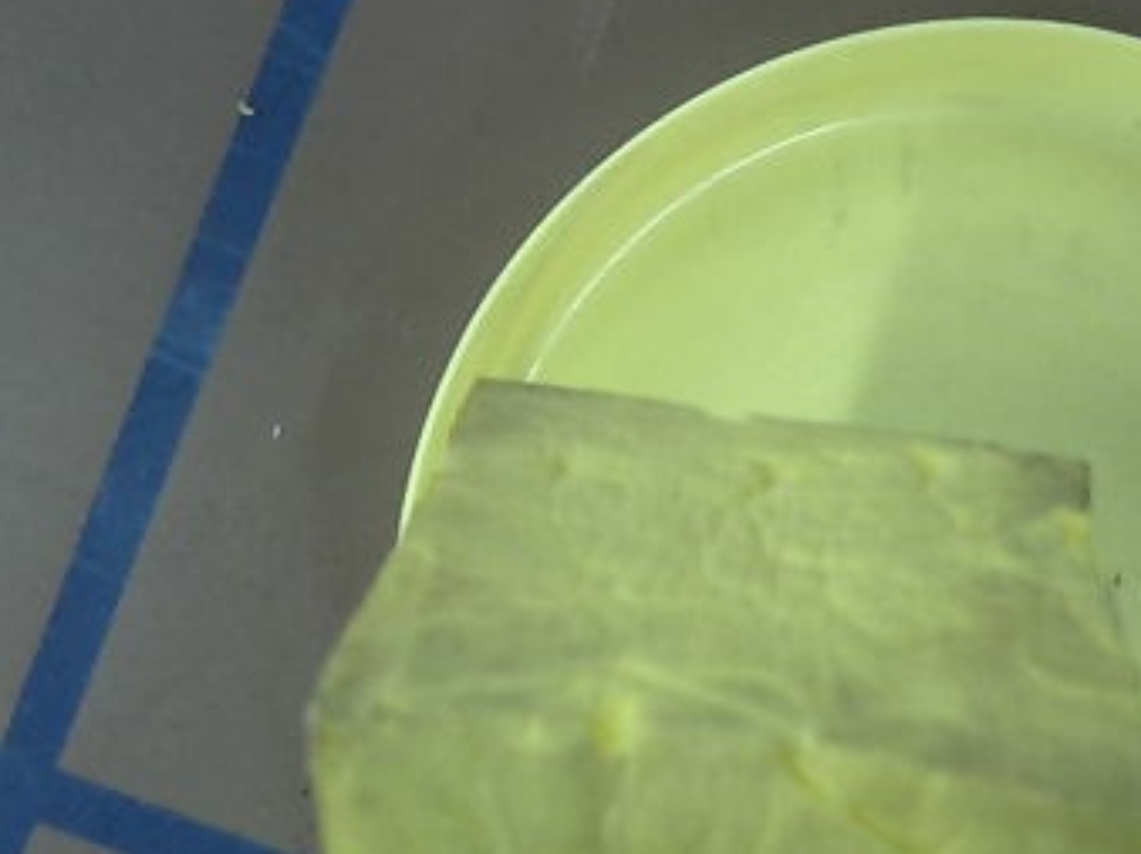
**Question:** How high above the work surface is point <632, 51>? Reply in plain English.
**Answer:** Its height is 0 millimetres.

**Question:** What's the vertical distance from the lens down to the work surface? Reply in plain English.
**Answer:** The camera is at 263 millimetres.

